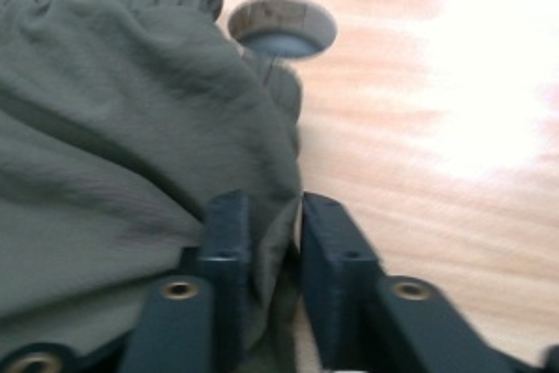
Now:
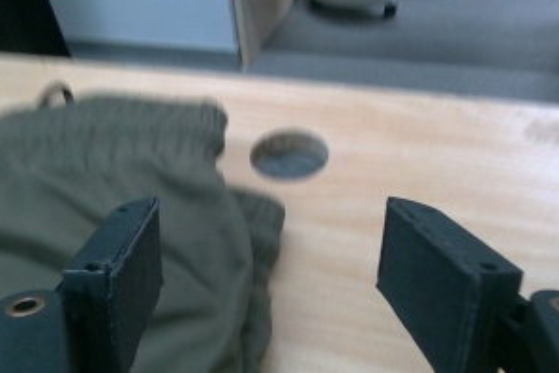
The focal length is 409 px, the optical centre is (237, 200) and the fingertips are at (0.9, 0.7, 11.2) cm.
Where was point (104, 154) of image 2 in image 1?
out of view
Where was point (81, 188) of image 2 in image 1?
out of view
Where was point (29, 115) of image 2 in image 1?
out of view
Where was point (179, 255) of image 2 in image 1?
[152, 174]
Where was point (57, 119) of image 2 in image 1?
out of view
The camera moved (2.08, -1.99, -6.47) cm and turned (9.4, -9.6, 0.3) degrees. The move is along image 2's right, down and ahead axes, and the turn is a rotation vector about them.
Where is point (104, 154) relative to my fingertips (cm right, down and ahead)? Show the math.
Match in image 1: out of view, so can't triangulate
Depth by eye ≈ 21.1 cm
Right of the camera = (x - centre x) × depth / focal length = (104 - 237) × 21.1 / 409 = -6.9 cm
Down from the camera = (y - centre y) × depth / focal length = (154 - 200) × 21.1 / 409 = -2.4 cm
Offset = (right, down, depth) - fingertips = (-6.9, -2.4, 21.1) - (0.9, 0.7, 11.2) = (-7.8, -3.1, 9.9) cm
Would the fingertips close on that exact spot? no
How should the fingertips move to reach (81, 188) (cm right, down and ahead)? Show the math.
Match in image 1: out of view, so can't triangulate
Depth by eye ≈ 20.2 cm
Right of the camera = (x - centre x) × depth / focal length = (81 - 237) × 20.2 / 409 = -7.7 cm
Down from the camera = (y - centre y) × depth / focal length = (188 - 200) × 20.2 / 409 = -0.6 cm
Offset = (right, down, depth) - fingertips = (-7.7, -0.6, 20.2) - (0.9, 0.7, 11.2) = (-8.6, -1.3, 9.0) cm
Would the fingertips close on that exact spot? no
